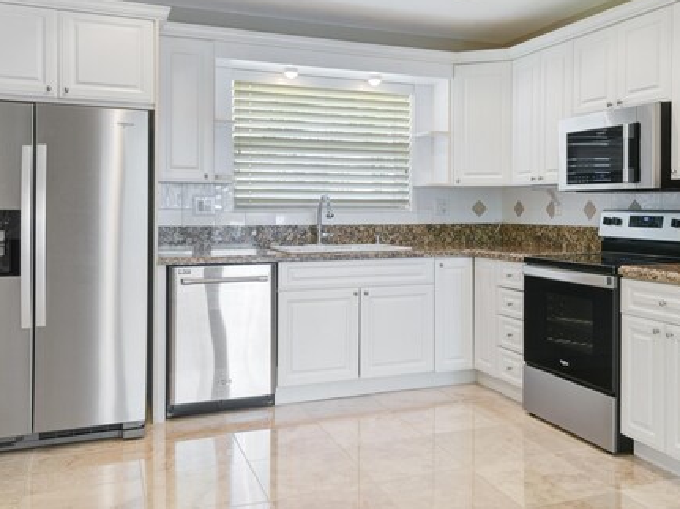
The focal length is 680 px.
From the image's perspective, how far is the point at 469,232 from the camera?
16.3 ft

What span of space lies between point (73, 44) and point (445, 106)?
2.34 metres

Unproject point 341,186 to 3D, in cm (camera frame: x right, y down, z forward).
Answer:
(2, -48, 474)

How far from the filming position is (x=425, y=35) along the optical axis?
4788 millimetres

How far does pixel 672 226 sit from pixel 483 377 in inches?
63.7

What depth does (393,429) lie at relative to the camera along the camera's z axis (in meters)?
3.58

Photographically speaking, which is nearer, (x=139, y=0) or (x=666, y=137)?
(x=666, y=137)

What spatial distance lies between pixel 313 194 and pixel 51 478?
2.37 m

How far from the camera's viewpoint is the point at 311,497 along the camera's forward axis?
2755 mm

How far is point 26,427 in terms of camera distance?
3360 millimetres

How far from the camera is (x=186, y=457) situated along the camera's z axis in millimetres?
3242

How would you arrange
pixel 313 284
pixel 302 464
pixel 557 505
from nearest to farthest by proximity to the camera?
pixel 557 505
pixel 302 464
pixel 313 284

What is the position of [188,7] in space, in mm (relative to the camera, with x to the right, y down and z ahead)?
(-945, -1557, 4321)

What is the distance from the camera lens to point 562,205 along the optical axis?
4.39 metres

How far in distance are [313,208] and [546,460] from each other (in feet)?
7.56

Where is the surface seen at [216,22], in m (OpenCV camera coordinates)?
(-0.79, -1.49, 4.41)

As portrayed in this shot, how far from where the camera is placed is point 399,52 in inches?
176

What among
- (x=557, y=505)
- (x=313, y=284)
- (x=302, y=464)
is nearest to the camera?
(x=557, y=505)

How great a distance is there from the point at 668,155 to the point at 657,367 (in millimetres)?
1053

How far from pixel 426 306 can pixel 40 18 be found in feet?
8.63

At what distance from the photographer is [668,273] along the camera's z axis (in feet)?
9.08

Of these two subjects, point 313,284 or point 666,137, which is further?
point 313,284
